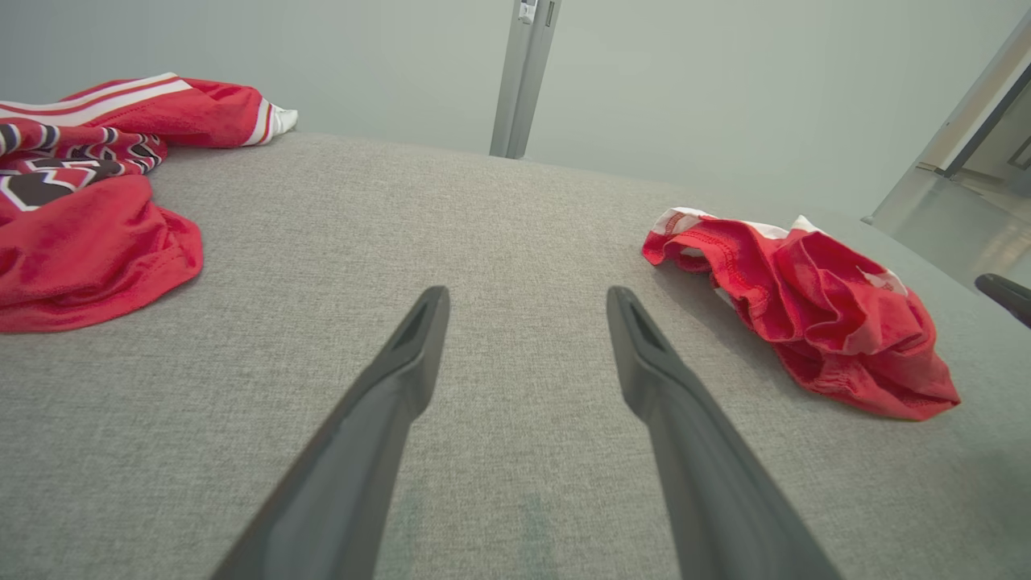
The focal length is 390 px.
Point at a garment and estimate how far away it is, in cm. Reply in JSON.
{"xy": [821, 300], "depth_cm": 20.1}
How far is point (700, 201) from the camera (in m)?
0.43
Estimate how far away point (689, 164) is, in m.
0.83
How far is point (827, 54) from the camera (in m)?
0.72
